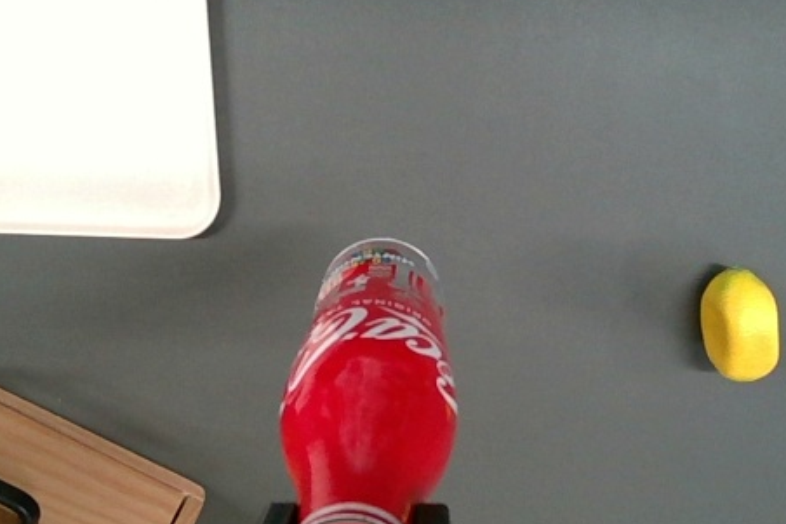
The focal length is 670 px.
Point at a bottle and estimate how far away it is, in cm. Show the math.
Position in the image: (371, 408)
Opposite edges: (284, 444), (440, 475)
Size in pixels = √((440 − 284)² + (475 − 444)²) = 159 px
Real size ≈ 4.1 cm
Depth = focal length × real size ÷ size in pixels = 670 × 4.1 ÷ 159 = 17.3 cm
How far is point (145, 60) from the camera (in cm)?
44.5
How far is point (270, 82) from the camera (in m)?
0.450
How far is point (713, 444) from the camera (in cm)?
55.5
